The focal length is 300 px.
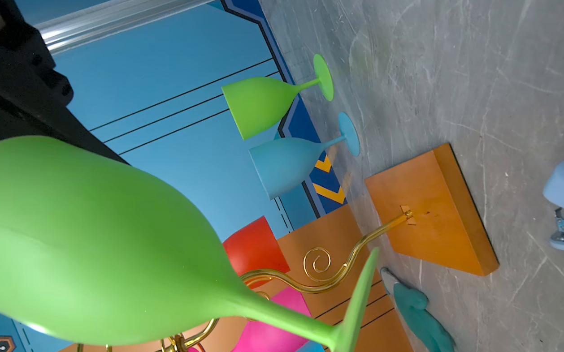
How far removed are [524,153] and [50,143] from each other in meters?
0.266

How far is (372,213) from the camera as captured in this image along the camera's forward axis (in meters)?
0.555

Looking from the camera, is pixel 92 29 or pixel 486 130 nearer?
pixel 486 130

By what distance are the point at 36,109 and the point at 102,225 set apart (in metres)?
0.083

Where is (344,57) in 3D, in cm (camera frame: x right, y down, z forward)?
(8.8, -14.9, 41.9)

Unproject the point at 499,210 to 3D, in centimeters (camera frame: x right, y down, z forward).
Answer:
(18.2, 2.6, 22.5)

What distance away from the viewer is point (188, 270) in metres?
0.124

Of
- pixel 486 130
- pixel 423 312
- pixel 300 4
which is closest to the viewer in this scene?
pixel 486 130

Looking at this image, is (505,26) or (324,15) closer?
(505,26)

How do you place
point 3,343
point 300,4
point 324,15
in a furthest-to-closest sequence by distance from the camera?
point 3,343, point 300,4, point 324,15

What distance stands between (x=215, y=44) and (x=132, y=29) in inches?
7.46

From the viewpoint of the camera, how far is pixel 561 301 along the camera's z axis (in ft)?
0.628

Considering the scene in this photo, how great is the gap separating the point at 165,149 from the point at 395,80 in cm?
60.5

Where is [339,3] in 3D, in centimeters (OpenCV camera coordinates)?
(7.2, -19.3, 37.7)

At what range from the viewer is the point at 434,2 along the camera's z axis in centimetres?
22.5

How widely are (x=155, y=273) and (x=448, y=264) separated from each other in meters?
0.295

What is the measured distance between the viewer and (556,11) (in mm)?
142

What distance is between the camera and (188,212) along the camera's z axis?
0.457 ft

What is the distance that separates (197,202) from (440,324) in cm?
57.6

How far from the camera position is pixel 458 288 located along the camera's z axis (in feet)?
1.103

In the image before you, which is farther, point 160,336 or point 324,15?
point 324,15

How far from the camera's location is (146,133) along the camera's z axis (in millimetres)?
782

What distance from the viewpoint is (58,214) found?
4.83 inches
